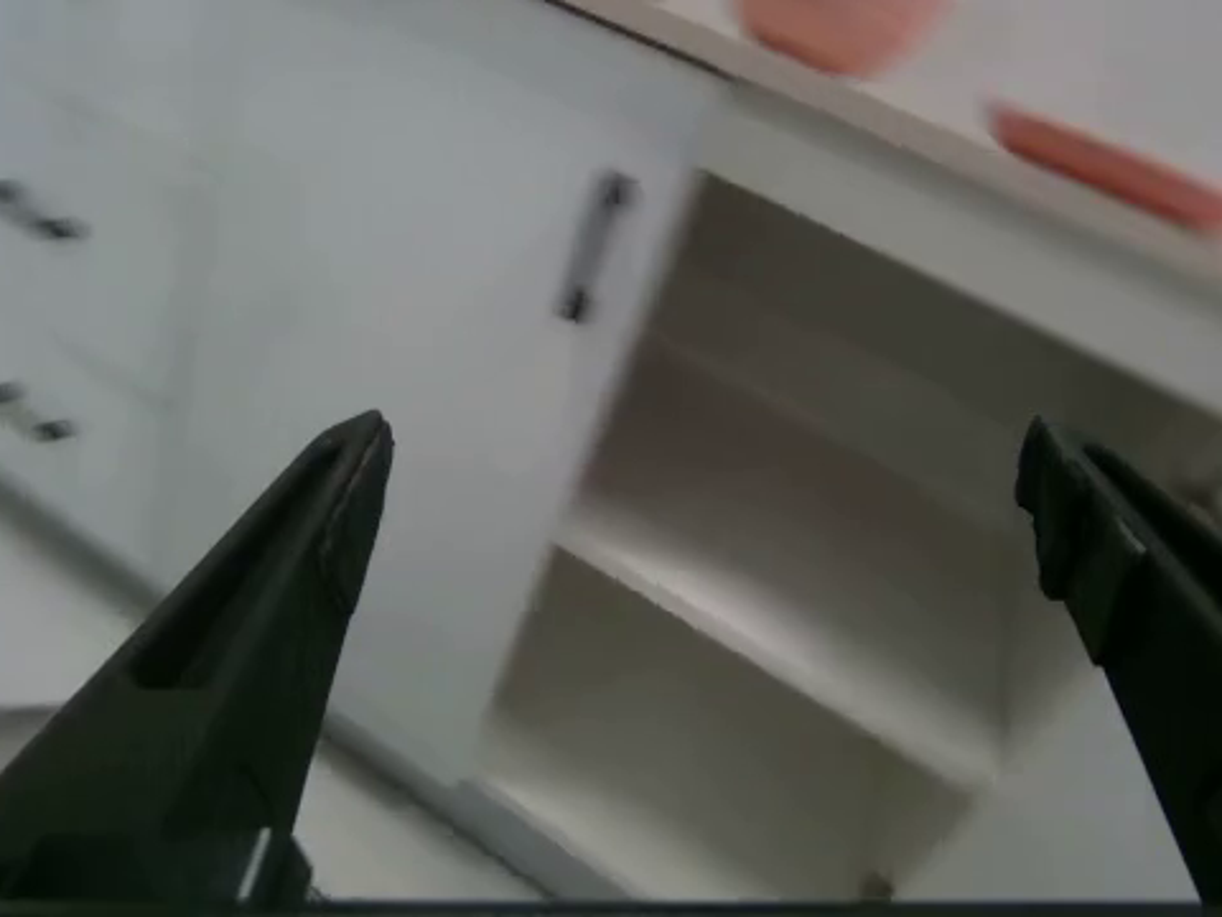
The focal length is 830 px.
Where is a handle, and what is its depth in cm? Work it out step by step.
Pixel: (614, 189)
Edges: (566, 316), (622, 174)
Size in pixels = √((622 - 566)² + (316 - 174)²) = 153 px
Real size ≈ 10.0 cm
Distance from the camera = focal length · real size / size in pixels = 830 · 10.0 / 153 = 54.2 cm
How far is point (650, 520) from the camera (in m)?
0.681
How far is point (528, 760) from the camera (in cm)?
78.2
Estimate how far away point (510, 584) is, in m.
0.679
